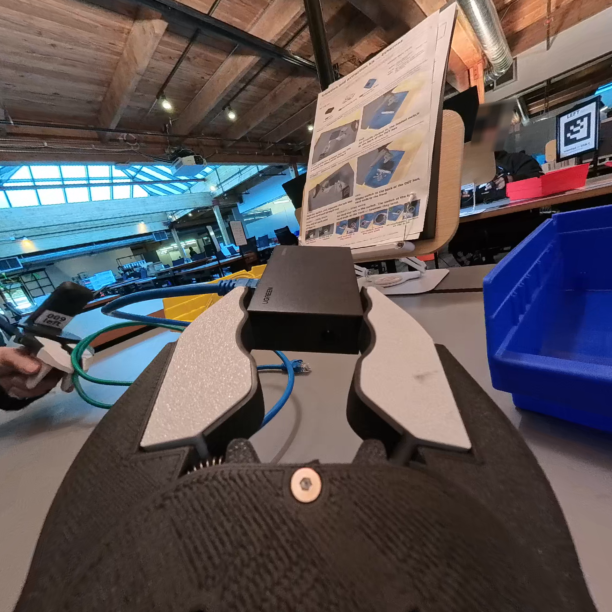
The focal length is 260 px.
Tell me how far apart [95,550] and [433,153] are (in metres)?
0.53

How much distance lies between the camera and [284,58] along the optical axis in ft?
10.84

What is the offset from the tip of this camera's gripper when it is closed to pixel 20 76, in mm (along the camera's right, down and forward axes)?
(-3405, -2732, 2915)

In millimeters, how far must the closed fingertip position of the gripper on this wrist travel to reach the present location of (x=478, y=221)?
1730

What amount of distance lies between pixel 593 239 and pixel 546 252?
0.302ft

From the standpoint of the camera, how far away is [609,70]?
4541mm

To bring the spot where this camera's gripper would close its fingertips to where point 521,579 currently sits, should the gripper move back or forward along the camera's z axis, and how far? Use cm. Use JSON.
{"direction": "back", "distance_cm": 10.5}

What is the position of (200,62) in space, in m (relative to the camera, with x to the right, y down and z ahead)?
(-1.490, -3.456, 3.642)

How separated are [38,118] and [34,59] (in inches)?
47.72

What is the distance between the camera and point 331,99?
2.033 feet

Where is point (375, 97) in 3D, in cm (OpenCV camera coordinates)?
(14.1, -42.3, 52.1)

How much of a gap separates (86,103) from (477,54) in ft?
20.69

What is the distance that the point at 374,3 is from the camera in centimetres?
254.8

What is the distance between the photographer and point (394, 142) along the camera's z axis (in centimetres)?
46.9

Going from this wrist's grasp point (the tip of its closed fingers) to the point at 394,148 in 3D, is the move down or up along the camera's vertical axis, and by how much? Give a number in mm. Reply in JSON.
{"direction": "up", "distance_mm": 279}

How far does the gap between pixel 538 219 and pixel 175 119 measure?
591.4cm

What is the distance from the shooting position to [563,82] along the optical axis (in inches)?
192.49

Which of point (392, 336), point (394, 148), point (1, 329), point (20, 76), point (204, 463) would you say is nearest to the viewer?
point (204, 463)

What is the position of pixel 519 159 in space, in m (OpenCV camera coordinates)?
(1.526, -1.049, 1.836)

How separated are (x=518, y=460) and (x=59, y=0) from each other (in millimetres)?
4439

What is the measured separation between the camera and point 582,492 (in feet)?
0.44

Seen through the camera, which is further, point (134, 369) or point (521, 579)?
point (134, 369)

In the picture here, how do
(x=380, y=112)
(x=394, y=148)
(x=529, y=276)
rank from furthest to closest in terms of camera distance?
(x=380, y=112)
(x=394, y=148)
(x=529, y=276)

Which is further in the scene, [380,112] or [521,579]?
[380,112]

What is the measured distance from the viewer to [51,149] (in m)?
4.09

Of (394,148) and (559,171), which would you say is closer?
(394,148)

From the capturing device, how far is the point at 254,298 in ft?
0.39
